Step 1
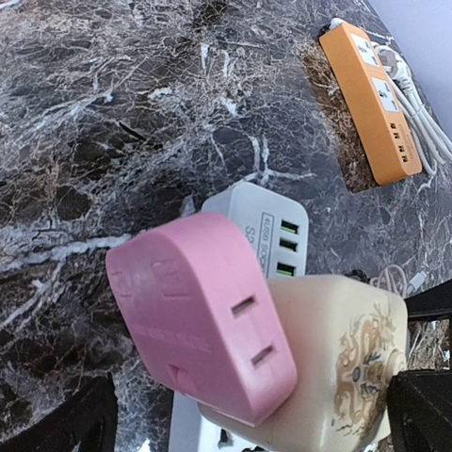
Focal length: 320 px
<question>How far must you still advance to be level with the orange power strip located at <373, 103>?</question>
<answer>8.4 inches.</answer>
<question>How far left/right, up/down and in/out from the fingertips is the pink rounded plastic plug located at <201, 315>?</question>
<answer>0.5 inches to the left / 1.6 inches up / 0.3 inches back.</answer>
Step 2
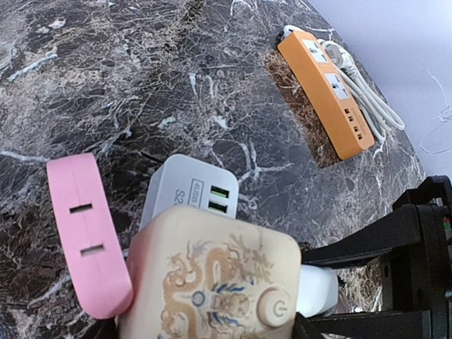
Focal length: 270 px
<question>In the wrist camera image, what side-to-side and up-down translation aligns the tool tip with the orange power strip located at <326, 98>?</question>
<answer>5.4 inches to the right / 2.9 inches up.</answer>
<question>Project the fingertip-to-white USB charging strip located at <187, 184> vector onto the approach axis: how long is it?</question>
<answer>3.0 inches.</answer>
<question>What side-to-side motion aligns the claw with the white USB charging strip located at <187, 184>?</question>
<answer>0.3 inches to the left.</answer>
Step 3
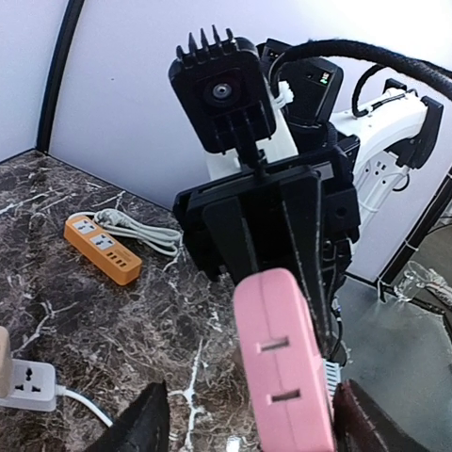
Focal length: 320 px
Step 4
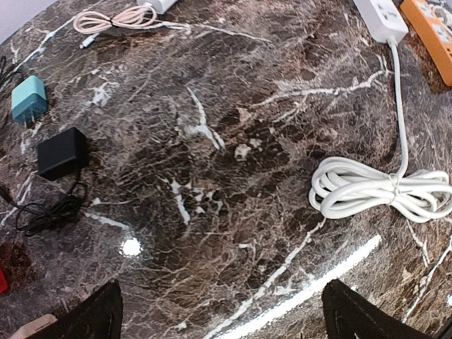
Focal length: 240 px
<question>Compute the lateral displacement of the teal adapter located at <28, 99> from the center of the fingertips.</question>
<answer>8.4 inches to the left.</answer>
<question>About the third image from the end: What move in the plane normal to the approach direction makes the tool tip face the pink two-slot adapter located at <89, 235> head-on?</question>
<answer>1.3 inches to the left / 1.8 inches up.</answer>
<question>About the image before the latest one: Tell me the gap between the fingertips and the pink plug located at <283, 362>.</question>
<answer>1.2 inches.</answer>
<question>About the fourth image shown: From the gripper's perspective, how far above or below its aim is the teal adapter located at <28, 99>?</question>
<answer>3.0 inches up.</answer>
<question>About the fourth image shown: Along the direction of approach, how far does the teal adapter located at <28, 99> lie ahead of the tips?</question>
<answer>6.0 inches.</answer>
